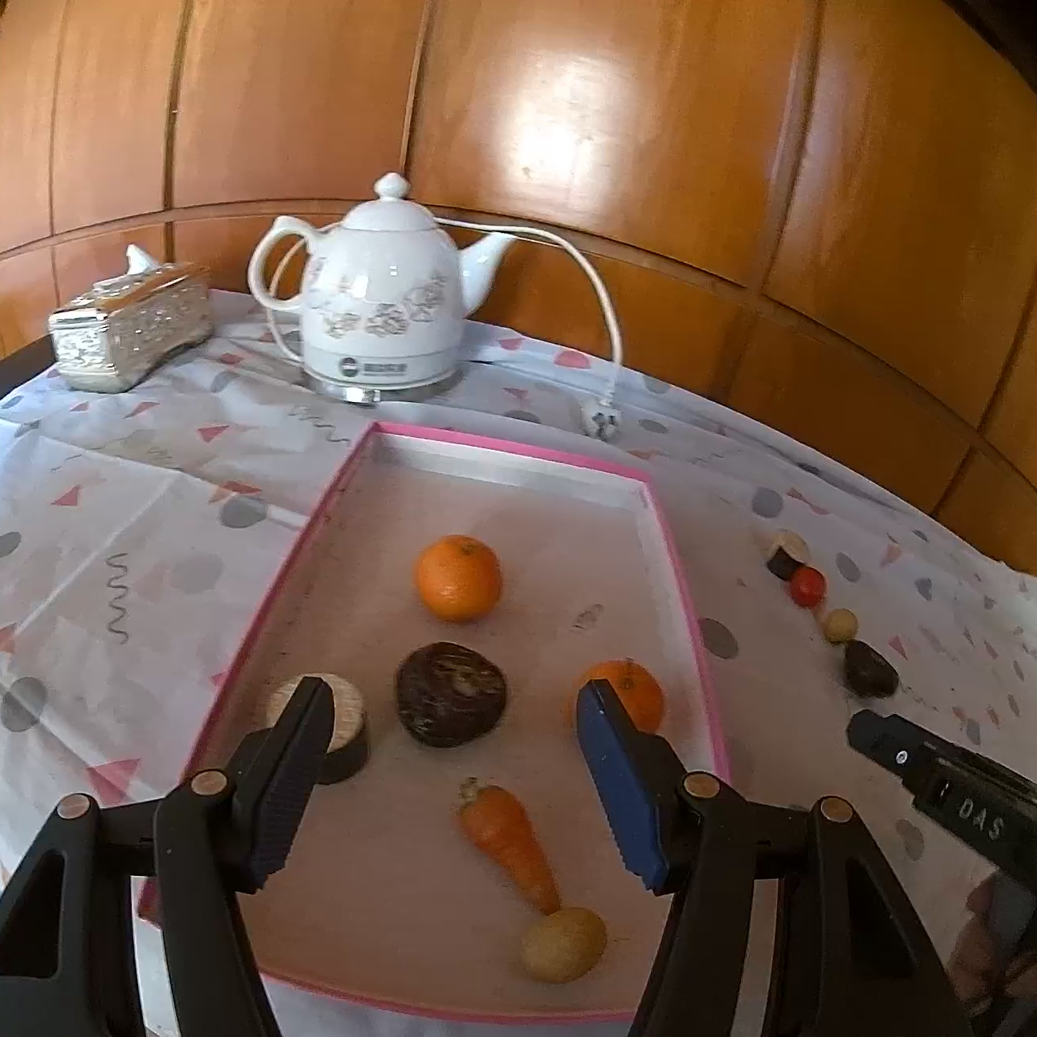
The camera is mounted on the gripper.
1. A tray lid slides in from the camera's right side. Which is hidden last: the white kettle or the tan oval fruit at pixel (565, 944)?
The white kettle
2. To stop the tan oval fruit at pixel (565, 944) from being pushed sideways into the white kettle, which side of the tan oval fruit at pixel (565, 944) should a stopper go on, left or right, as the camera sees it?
Left
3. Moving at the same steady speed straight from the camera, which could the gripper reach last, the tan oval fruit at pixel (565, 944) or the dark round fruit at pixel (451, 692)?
The dark round fruit
